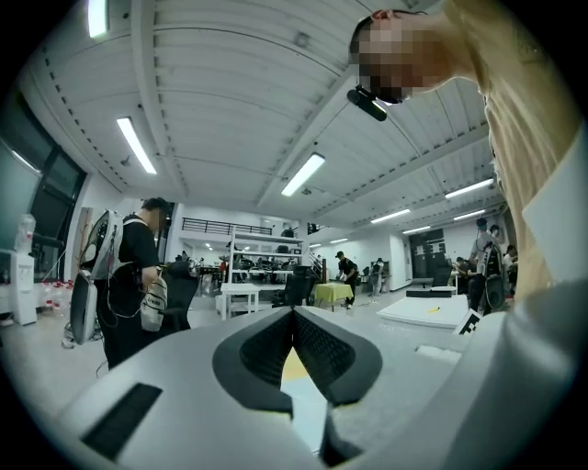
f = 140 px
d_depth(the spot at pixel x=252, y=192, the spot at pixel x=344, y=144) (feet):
5
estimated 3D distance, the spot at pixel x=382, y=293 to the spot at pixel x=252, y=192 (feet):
18
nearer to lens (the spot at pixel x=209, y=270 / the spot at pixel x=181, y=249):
spot at pixel x=209, y=270
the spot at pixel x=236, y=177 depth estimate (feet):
9
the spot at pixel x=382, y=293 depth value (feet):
14
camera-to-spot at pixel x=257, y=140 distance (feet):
6
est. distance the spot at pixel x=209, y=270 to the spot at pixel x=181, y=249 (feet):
8
